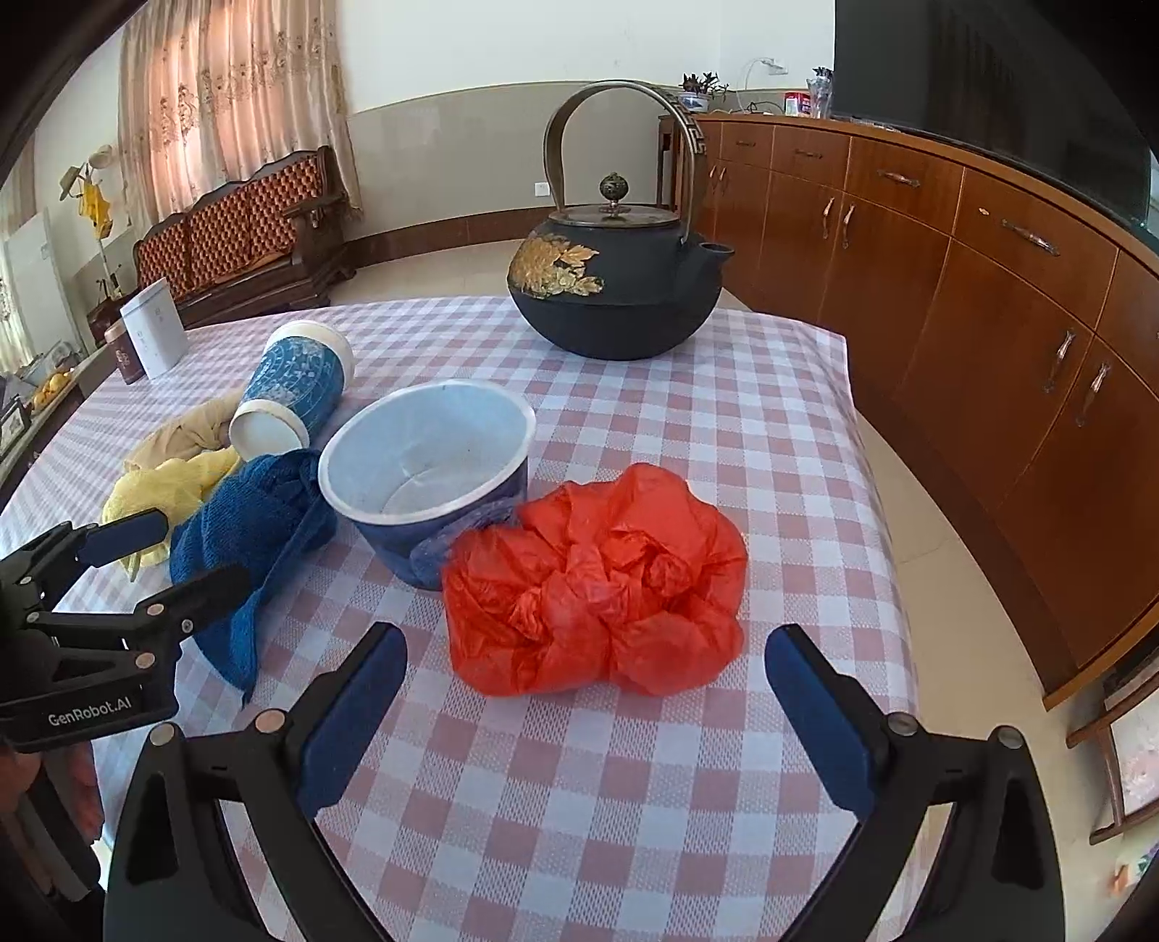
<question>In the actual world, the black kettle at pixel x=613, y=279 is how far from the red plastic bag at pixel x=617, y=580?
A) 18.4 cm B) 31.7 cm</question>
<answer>A) 18.4 cm</answer>
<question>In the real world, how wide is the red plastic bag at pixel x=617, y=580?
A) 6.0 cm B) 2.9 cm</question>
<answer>A) 6.0 cm</answer>
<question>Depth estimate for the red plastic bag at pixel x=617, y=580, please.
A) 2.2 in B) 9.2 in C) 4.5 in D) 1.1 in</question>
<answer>C) 4.5 in</answer>
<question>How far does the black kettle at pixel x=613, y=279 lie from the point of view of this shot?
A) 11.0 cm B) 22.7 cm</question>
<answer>B) 22.7 cm</answer>
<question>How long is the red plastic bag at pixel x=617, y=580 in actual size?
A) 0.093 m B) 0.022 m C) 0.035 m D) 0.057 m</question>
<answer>A) 0.093 m</answer>
